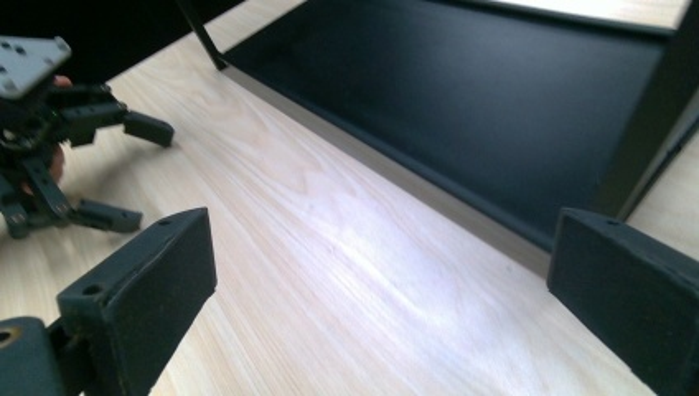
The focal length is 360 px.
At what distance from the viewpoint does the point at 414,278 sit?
0.205m

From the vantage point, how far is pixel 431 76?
0.995ft

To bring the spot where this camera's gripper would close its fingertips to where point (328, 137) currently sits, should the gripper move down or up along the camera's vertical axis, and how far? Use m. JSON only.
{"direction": "up", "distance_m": 0.056}

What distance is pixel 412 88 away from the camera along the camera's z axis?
0.981 ft

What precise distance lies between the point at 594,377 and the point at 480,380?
0.049 metres

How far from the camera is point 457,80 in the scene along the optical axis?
29.2 cm

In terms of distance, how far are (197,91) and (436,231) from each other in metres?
0.310

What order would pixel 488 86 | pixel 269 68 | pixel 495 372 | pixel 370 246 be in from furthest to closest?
1. pixel 269 68
2. pixel 488 86
3. pixel 370 246
4. pixel 495 372

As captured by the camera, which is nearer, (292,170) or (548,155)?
(548,155)

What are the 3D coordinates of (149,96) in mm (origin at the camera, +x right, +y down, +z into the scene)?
(-230, -116, 410)

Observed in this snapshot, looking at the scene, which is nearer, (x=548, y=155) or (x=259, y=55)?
(x=548, y=155)

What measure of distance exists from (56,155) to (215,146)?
0.385ft

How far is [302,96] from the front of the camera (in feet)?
1.066

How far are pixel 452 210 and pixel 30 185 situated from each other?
28.5 cm

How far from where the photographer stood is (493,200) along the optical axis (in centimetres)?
21.6

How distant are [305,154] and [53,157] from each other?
0.190 metres

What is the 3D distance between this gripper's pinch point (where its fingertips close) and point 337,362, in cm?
11.0

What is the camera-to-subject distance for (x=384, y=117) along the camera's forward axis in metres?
0.284

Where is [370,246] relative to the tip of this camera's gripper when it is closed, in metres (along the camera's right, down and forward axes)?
(0.004, 0.024, 0.112)

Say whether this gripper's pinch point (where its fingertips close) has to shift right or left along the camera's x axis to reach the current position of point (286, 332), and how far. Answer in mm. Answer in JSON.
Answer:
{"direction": "left", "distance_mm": 45}

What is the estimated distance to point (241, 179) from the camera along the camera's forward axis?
28.8 centimetres

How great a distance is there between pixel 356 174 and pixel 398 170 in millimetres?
30

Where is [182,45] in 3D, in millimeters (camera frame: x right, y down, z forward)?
(-225, -205, 480)

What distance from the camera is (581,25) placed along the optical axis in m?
0.298

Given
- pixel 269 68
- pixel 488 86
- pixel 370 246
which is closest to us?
pixel 370 246

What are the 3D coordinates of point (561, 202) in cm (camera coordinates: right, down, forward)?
(12.2, 0.3, 20.5)

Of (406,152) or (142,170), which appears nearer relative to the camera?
(406,152)
